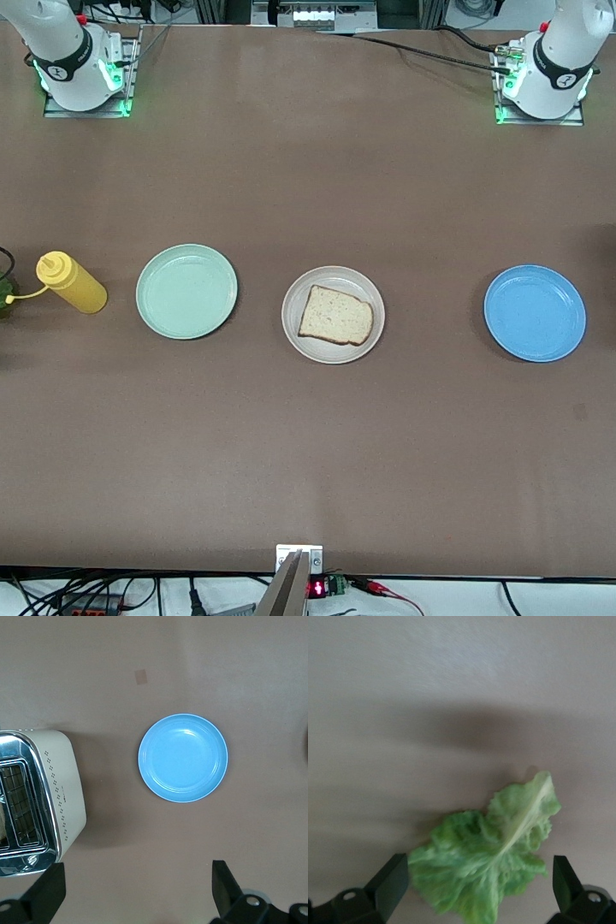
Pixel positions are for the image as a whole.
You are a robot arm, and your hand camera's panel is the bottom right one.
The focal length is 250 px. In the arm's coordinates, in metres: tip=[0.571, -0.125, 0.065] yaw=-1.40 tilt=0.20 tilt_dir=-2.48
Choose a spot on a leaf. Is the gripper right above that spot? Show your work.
Leaf: pixel (491, 857)
Going straight down, the gripper lands at: (479, 815)
Gap right in the picture: about 0.009 m
Gap up in the picture: about -0.034 m
Picture right, in the arm's axes = (cos(yaw), sin(yaw)) = (cos(-1.40), sin(-1.40)) = (0.170, -0.985)
Picture up, in the arm's axes = (-sin(yaw), cos(yaw)) = (0.985, 0.170)
Move = gap right * picture right + gap up * picture up = 0.009 * (0.170, -0.985) + (-0.034) * (0.985, 0.170) = (-0.032, -0.015) m
New position = tip + move = (0.571, -0.125) + (-0.032, -0.015) = (0.539, -0.140) m
Distance to move = sqrt((-0.032)^2 + (-0.015)^2) = 0.035 m
Lined up (within 0.02 m)? 0.035 >= 0.02, so no
